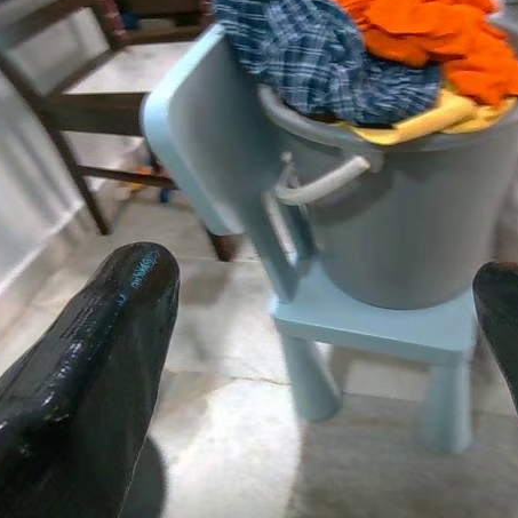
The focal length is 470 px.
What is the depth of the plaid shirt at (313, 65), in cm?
45.3
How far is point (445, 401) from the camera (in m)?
0.733
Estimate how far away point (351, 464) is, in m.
0.826
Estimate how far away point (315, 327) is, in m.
0.674
